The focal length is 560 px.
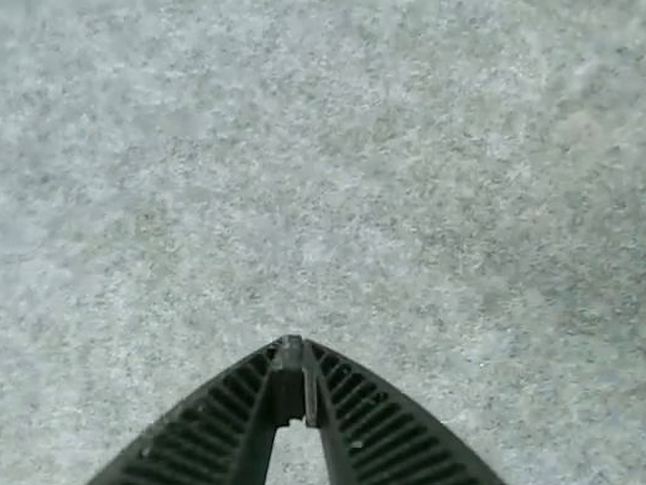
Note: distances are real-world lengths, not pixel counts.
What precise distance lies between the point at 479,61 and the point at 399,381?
118 mm

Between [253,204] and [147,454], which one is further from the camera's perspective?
[253,204]

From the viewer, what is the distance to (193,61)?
211mm

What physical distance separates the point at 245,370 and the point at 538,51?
0.490ft

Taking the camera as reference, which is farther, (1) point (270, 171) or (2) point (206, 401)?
(1) point (270, 171)

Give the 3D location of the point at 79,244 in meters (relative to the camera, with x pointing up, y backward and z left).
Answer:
(-0.001, -0.225, 0.096)

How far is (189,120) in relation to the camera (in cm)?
21.3

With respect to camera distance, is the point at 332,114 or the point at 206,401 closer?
the point at 206,401

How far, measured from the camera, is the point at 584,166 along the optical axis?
0.636 feet

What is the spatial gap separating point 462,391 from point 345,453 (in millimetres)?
127

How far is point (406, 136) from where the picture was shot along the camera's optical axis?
0.20 meters

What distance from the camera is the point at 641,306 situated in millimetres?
195

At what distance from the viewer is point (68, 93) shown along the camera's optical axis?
8.64 inches

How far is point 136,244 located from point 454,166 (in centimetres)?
12.5

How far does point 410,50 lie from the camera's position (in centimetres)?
19.9

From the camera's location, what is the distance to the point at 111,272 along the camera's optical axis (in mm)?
224

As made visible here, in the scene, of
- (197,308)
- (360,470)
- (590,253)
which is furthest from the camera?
(197,308)

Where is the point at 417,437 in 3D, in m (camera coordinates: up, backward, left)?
(-0.032, -0.093, -0.016)

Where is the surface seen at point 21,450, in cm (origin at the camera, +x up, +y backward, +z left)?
(-8.7, -23.6, 12.5)

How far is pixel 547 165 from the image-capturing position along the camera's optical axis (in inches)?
7.71

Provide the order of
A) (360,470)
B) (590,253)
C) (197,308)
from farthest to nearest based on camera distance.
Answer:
(197,308) → (590,253) → (360,470)

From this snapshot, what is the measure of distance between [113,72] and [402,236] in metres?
0.13

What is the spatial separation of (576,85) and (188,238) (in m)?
0.15
